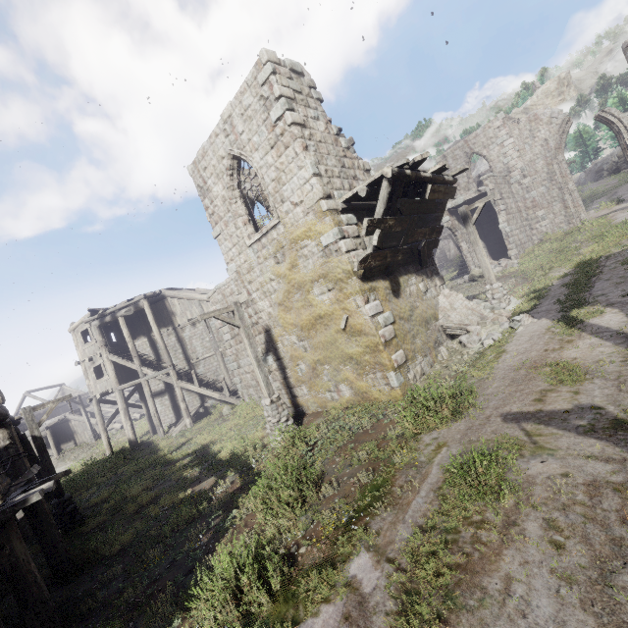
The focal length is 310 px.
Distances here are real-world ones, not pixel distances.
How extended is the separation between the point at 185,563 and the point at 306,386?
6470mm

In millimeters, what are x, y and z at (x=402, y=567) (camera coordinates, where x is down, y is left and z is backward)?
(3253, -1139, -4027)

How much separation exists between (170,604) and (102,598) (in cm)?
229

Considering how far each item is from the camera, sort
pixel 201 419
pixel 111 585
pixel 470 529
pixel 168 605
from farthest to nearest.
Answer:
pixel 201 419
pixel 111 585
pixel 168 605
pixel 470 529

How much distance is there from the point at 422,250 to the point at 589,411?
7520mm

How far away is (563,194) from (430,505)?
2868 cm

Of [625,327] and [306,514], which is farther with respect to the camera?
[625,327]

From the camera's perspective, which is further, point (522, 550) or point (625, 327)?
point (625, 327)

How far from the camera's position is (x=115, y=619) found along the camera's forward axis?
5625mm

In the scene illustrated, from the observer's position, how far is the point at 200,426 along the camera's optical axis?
67.4 ft

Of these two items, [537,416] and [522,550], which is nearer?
[522,550]

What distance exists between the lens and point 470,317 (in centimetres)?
1228

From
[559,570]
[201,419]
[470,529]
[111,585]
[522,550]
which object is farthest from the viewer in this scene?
[201,419]

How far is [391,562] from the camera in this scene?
13.7 feet

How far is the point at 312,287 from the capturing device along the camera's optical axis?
34.6 ft

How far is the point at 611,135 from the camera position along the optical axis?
72.4 m

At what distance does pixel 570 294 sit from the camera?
11.2 meters

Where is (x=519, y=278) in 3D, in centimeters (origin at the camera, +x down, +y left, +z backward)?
(-203, -1163, -1777)

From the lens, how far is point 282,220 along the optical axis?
10688mm

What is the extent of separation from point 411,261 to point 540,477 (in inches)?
338

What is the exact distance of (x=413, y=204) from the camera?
10.0m

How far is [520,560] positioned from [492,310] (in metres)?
11.2

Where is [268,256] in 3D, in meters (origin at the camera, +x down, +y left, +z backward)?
(-2.13, 1.69, -11.62)
